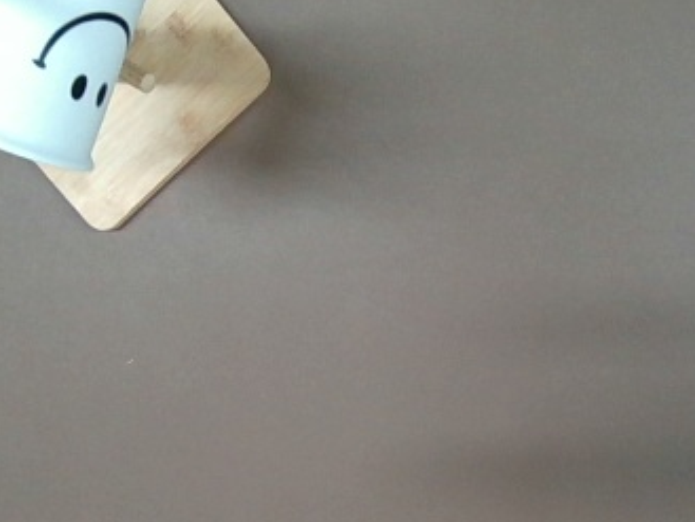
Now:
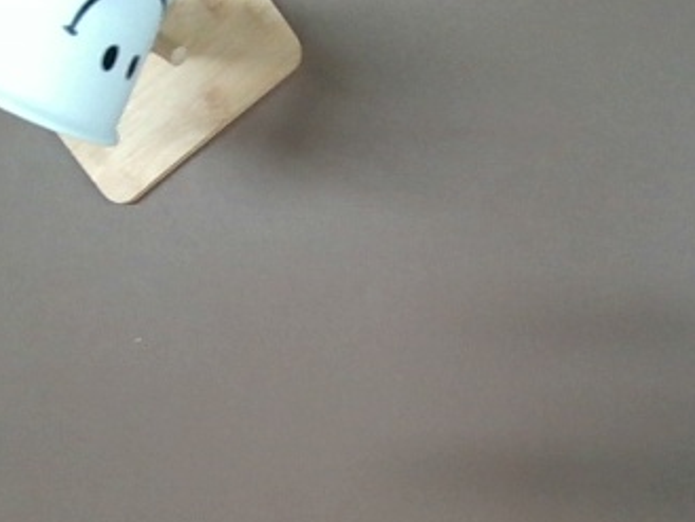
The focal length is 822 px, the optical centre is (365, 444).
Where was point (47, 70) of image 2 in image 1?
[19, 103]
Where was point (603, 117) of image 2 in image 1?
[566, 115]
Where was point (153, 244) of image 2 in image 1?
[138, 267]
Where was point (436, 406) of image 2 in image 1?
[424, 407]
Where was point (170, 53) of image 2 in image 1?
[139, 81]
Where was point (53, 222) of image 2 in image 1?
[41, 253]
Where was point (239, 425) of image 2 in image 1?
[234, 439]
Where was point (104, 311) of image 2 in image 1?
[95, 336]
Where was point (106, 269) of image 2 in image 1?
[95, 295]
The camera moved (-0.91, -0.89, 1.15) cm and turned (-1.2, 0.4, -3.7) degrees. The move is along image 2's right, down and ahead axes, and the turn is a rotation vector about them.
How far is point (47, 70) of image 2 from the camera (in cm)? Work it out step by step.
In image 1: (19, 103)
Lens distortion: small
With the camera's turn undone = (19, 103) rotated by (1.2, -0.4, 3.7) degrees = (33, 59)
Disparity in x = 33 − 47 = -14 px
Pixels from centre = 33 − 365 = -332 px
Depth = (focal length × move right − pixels from centre × move ahead) ÷ disparity = (822 × (-0.91) − (-332) × 1.15) ÷ (-14) = (-748.02 − (-381.8)) ÷ (-14) = -366.22 ÷ (-14) = 26.2 cm
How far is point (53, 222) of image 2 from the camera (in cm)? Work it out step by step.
In image 1: (41, 253)
Lens distortion: small
With the camera's turn undone = (41, 253) rotated by (1.2, -0.4, 3.7) degrees = (46, 213)
Disparity in y = 213 − 222 = -9 px, too small to triangulate
Depth ≈ 56.0 cm
